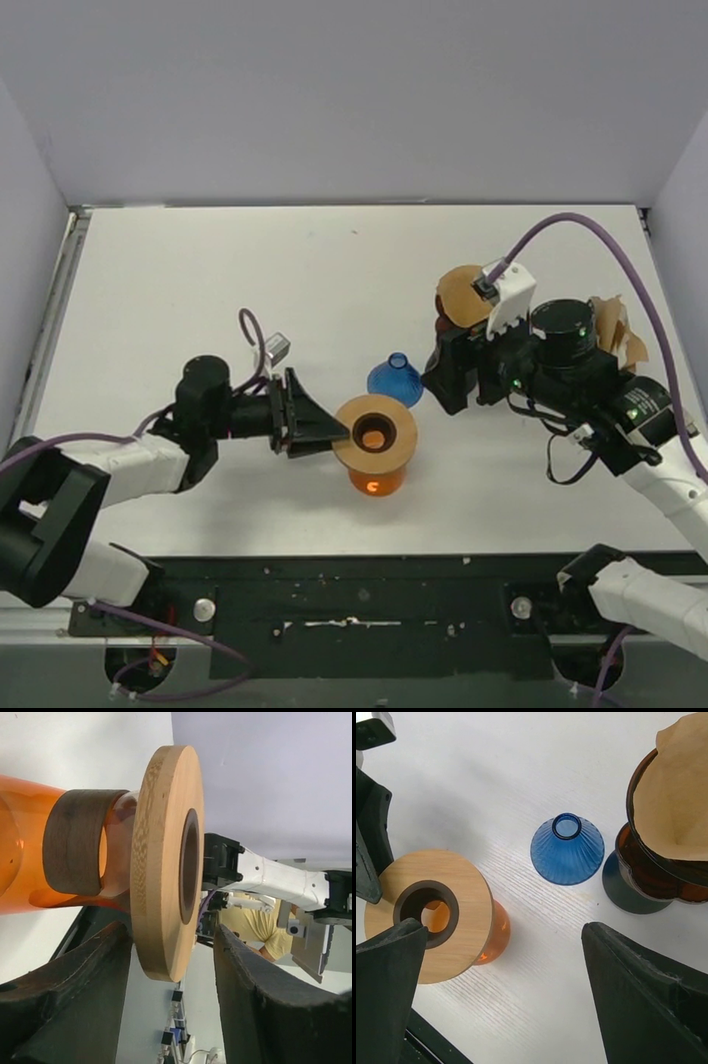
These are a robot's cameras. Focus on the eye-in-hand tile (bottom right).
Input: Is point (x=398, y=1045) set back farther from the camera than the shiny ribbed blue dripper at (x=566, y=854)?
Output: no
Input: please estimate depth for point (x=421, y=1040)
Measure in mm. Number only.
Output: 390
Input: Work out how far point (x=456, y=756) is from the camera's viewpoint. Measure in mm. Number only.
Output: 466
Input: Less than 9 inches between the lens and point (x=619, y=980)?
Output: yes
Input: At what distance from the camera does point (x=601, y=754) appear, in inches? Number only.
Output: 17
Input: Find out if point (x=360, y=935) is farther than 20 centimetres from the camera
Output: yes
